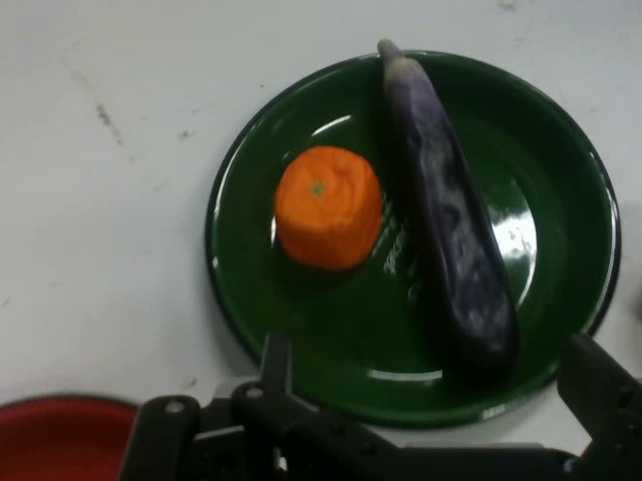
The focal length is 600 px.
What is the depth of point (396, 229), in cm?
37.4
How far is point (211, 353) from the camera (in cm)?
35.7
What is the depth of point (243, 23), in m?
0.462
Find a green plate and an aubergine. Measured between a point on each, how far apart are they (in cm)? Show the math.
Green plate: at (359, 325), depth ~ 35.0 cm
Aubergine: at (451, 225), depth ~ 32.6 cm
Difference in the image plane ~ 7.4 cm
Depth difference = 35.0 - 32.6 = 2.4 cm
Distance = sqrt(difference in the image plane**2 + depth difference**2) = sqrt(7.4**2 + 2.4**2) = 7.8 cm
